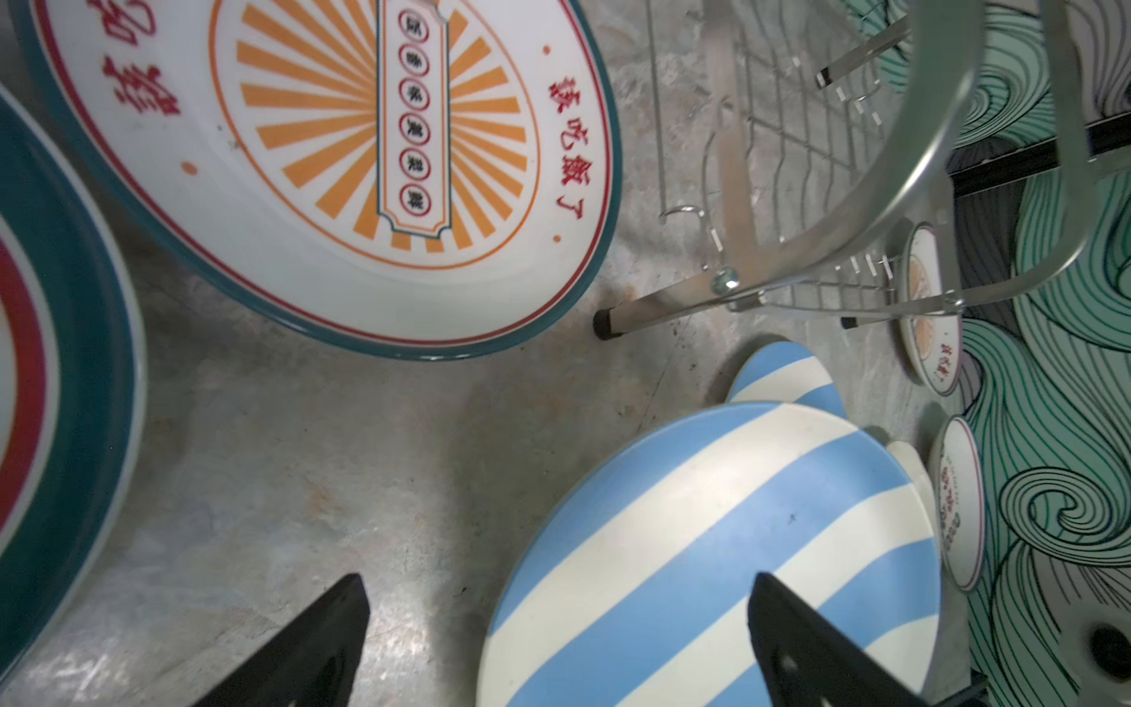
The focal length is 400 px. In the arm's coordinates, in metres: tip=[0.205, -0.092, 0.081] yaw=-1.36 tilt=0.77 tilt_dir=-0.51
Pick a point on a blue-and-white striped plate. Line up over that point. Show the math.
Blue-and-white striped plate: pixel (760, 487)
Spot straight below the gripper: (445, 510)
Offset right in the picture: about 0.105 m
Offset up in the picture: about 0.009 m
Picture right, in the arm's axes = (cos(yaw), sin(yaw)) = (cos(-1.36), sin(-1.36)) = (0.209, -0.978)
Picture up, in the arm's axes = (-sin(yaw), cos(yaw)) = (0.978, 0.209)
Move = offset right * picture right + offset up * picture up = 0.105 * (0.209, -0.978) + 0.009 * (0.978, 0.209) = (0.031, -0.101) m
New position = tip + move = (0.205, -0.092) + (0.031, -0.101) = (0.236, -0.193) m
Length of the move = sqrt(0.031^2 + (-0.101)^2) = 0.106 m
Lined up before moving (within 0.02 m)? 0.106 >= 0.02, so no
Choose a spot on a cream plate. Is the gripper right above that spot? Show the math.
Cream plate: pixel (367, 155)
Spot straight below the gripper: (445, 510)
Offset right in the picture: about -0.033 m
Offset up in the picture: about 0.131 m
Picture right, in the arm's axes = (cos(yaw), sin(yaw)) = (cos(-1.36), sin(-1.36)) = (0.209, -0.978)
Picture up, in the arm's axes = (-sin(yaw), cos(yaw)) = (0.978, 0.209)
Move = offset right * picture right + offset up * picture up = -0.033 * (0.209, -0.978) + 0.131 * (0.978, 0.209) = (0.121, 0.060) m
New position = tip + move = (0.205, -0.092) + (0.121, 0.060) = (0.326, -0.032) m
Length of the move = sqrt(0.121^2 + 0.060^2) = 0.135 m
Lined up (within 0.02 m)? 0.135 >= 0.02, so no
